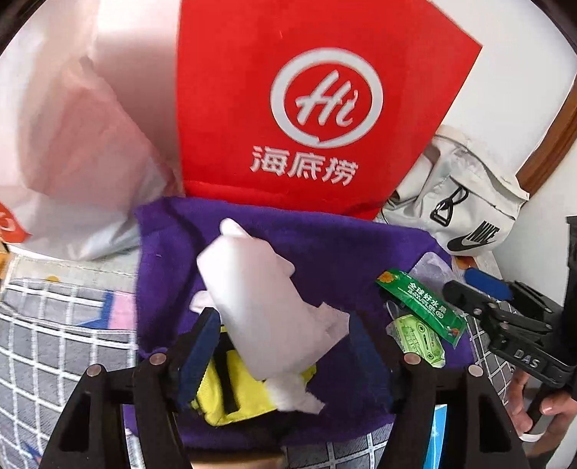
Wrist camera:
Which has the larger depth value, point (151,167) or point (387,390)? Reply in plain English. Measured from the camera, the farther of point (151,167) and point (387,390) is point (151,167).
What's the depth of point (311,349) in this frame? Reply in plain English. Point (311,349) sits 138 millimetres from the camera.
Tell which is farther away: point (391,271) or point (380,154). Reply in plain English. Of the pair point (391,271) and point (380,154), the one farther out is point (391,271).
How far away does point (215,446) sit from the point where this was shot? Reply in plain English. The scene depth at point (215,446) is 104 millimetres.
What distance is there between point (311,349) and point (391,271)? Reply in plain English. Point (311,349) and point (391,271) are 170 millimetres apart.
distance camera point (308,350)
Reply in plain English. The range from the camera to point (308,350) is 137 millimetres.
